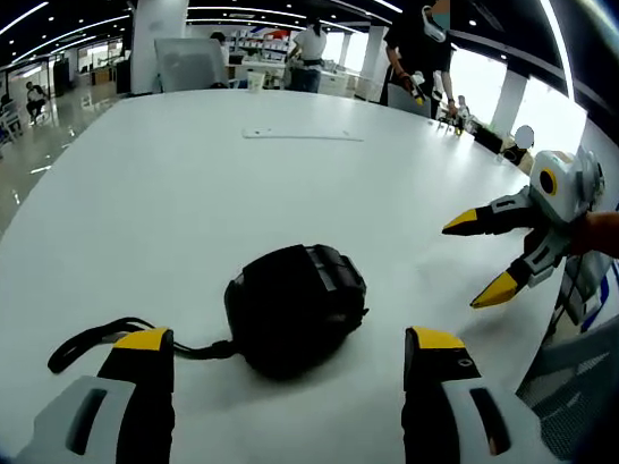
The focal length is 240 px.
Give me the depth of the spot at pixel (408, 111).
126.9 cm
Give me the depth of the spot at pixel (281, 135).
50.0 cm
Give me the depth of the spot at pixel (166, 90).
76.6 cm
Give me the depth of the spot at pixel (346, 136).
57.8 cm
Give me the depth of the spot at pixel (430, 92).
121.7 cm
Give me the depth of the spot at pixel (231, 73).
223.5 cm
